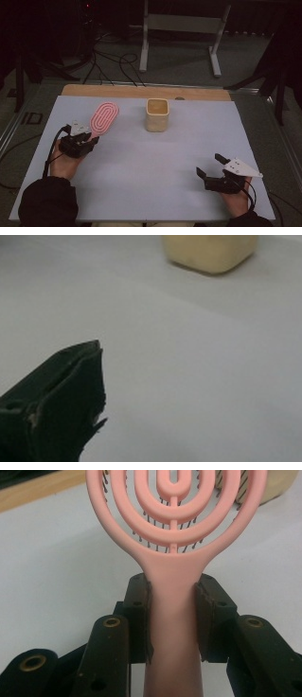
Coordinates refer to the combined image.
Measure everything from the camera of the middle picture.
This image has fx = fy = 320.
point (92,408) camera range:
8.8 centimeters.
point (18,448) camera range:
6.6 centimeters.
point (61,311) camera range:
28.7 centimeters.
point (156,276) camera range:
31.6 centimeters.
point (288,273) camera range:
29.2 centimeters.
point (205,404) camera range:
18.8 centimeters.
